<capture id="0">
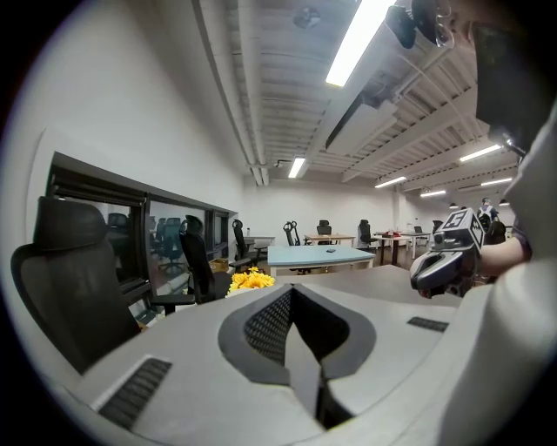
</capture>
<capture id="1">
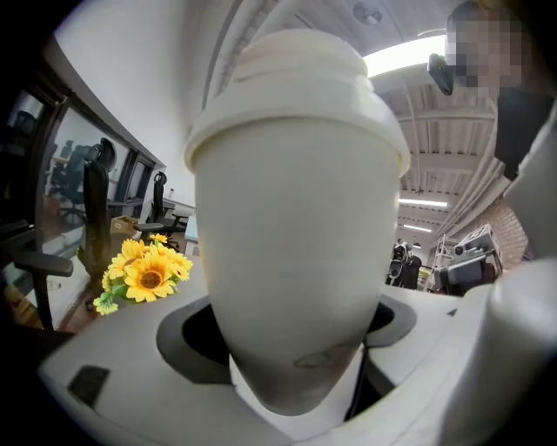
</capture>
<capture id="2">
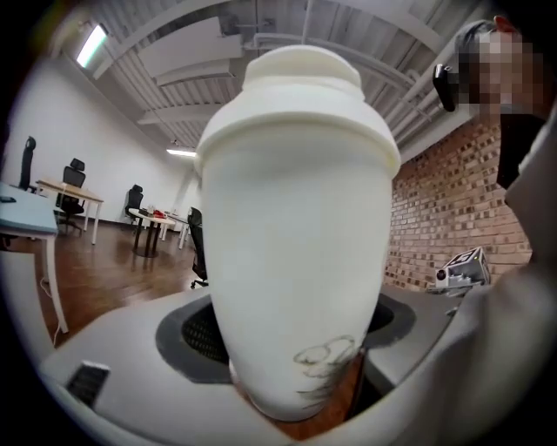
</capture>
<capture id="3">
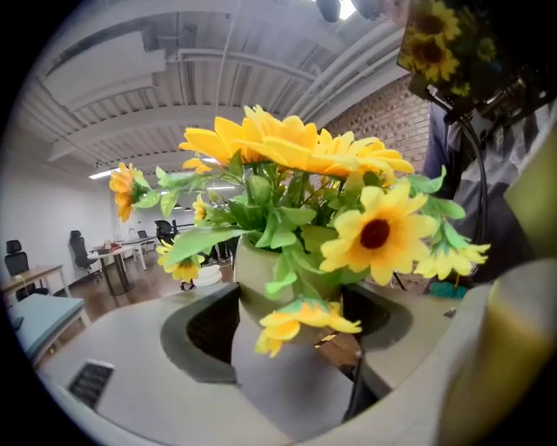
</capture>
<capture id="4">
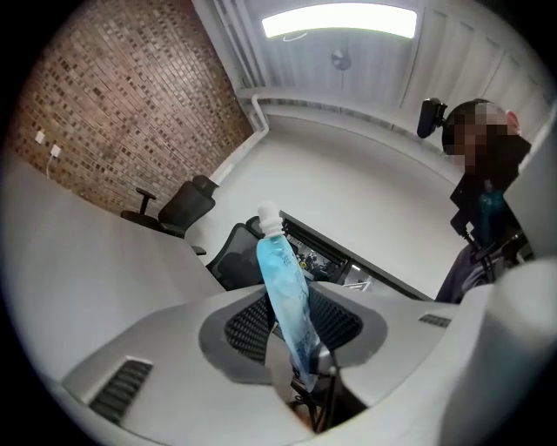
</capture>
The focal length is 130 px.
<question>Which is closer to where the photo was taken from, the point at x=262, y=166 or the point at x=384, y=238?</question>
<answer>The point at x=384, y=238</answer>
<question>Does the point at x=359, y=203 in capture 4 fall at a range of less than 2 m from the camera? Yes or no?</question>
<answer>Yes</answer>
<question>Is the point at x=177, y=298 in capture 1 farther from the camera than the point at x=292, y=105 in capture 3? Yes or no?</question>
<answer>No</answer>
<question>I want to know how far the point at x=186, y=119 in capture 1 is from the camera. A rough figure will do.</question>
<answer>2.0 m</answer>
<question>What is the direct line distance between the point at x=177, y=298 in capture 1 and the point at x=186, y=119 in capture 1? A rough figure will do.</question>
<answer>3.5 m</answer>
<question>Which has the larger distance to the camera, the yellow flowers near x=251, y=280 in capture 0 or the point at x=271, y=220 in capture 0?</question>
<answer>The point at x=271, y=220 in capture 0</answer>
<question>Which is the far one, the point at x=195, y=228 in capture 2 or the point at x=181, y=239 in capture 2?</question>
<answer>The point at x=181, y=239 in capture 2</answer>
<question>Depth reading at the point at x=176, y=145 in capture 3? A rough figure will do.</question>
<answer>2.3 m</answer>
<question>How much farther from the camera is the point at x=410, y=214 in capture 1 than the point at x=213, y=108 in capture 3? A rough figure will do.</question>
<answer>2.4 m</answer>
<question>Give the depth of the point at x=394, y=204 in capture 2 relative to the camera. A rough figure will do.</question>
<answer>1.3 m</answer>
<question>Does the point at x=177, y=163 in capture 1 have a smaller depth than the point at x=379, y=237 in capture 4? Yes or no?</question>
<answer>No</answer>
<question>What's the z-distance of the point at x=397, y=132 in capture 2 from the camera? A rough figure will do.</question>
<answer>1.0 m</answer>
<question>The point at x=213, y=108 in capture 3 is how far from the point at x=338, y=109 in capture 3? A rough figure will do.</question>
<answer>1.9 m</answer>
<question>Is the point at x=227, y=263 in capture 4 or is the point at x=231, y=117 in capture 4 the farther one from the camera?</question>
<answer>The point at x=231, y=117 in capture 4</answer>
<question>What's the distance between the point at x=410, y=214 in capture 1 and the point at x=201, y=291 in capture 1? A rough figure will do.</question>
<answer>6.2 m</answer>
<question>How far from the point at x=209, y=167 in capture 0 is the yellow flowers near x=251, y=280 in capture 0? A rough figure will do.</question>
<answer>2.0 m</answer>
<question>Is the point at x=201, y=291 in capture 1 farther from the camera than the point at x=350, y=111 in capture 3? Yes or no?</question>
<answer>No</answer>
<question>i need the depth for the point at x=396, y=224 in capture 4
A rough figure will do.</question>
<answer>1.2 m</answer>
